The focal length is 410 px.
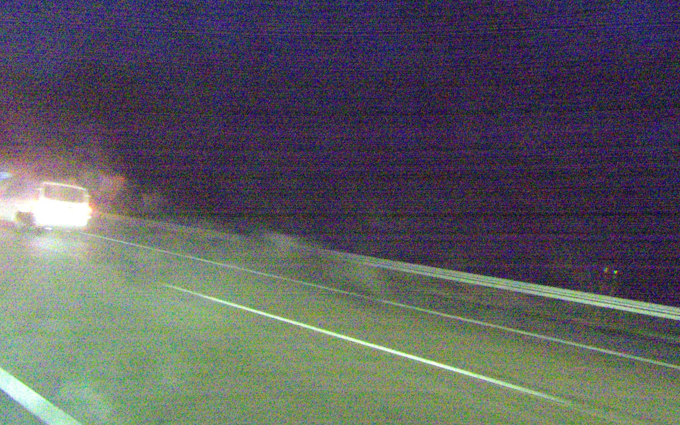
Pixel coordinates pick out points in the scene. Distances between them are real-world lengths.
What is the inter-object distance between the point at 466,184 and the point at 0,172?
3636 cm

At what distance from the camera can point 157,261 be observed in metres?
11.8

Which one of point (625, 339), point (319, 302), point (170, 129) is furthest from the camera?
point (170, 129)

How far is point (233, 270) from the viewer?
1229cm

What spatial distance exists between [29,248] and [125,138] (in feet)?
67.8

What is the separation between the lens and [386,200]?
68.7 feet

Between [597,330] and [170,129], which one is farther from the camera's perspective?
[170,129]

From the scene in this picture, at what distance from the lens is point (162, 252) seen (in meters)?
14.4

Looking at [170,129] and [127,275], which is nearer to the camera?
[127,275]

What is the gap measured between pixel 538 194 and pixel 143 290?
18608mm

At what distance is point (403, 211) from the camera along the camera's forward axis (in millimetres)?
19378

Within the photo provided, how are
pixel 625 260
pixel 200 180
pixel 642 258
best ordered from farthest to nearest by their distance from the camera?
1. pixel 200 180
2. pixel 625 260
3. pixel 642 258

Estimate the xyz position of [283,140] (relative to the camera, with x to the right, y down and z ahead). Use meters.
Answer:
(-3.16, -3.86, 22.87)

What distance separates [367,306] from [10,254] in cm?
836

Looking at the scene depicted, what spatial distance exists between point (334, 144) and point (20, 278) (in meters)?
16.5

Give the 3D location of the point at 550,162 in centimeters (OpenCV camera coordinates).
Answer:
(849, -196, 1633)

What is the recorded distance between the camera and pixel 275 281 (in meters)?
10.7

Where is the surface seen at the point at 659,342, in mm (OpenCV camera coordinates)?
(7761, 3019, 9631)

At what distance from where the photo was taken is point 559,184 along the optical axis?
16.4 meters

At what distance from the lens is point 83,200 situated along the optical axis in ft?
46.3

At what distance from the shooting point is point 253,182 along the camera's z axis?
23942 millimetres

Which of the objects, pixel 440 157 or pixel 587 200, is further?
pixel 440 157

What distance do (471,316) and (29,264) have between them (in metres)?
9.46
